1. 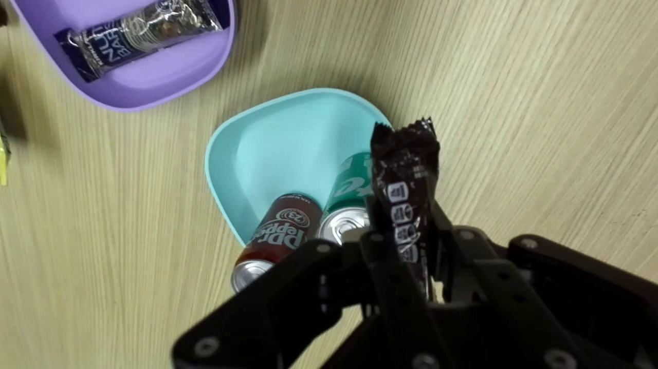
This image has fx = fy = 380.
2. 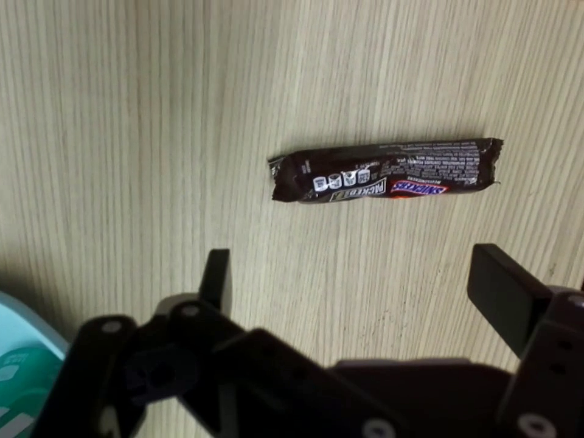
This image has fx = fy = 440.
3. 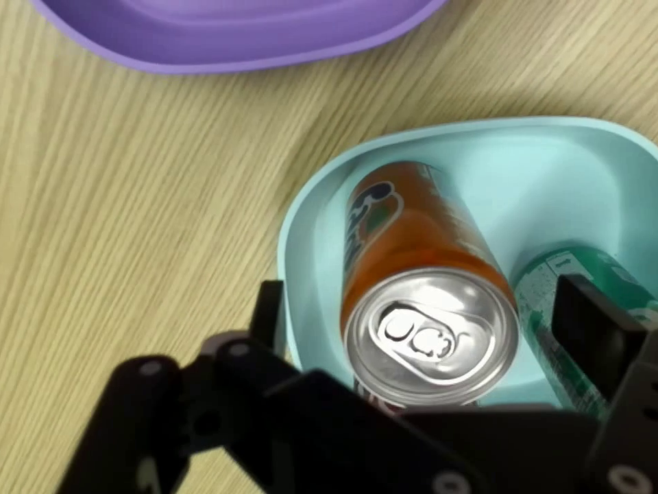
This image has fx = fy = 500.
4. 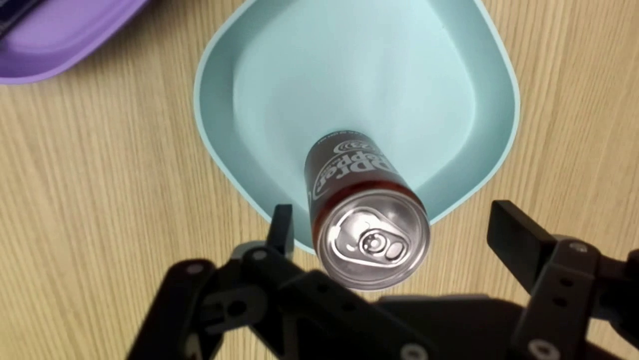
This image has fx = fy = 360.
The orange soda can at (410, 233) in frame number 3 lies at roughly 16 cm from the camera.
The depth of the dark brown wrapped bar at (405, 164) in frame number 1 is 14 cm.
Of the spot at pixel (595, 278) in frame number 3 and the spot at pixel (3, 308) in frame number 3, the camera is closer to the spot at pixel (595, 278) in frame number 3.
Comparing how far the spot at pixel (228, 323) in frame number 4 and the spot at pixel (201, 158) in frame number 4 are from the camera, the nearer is the spot at pixel (228, 323) in frame number 4.
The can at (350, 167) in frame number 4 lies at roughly 18 cm from the camera.
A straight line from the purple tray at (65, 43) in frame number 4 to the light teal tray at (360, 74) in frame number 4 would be 18 cm long.
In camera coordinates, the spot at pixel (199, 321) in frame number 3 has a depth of 29 cm.
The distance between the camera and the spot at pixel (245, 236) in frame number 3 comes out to 26 cm.
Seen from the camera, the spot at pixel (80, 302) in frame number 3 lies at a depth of 28 cm.
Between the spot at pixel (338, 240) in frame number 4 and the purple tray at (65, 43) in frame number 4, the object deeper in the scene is the purple tray at (65, 43) in frame number 4.
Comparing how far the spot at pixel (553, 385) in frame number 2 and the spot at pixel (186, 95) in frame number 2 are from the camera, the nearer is the spot at pixel (553, 385) in frame number 2.
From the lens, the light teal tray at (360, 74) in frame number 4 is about 25 cm away.
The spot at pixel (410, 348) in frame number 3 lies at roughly 16 cm from the camera.
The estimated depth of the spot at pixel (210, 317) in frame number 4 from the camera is 10 cm.
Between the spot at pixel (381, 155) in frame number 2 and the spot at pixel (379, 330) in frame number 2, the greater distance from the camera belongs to the spot at pixel (379, 330) in frame number 2.
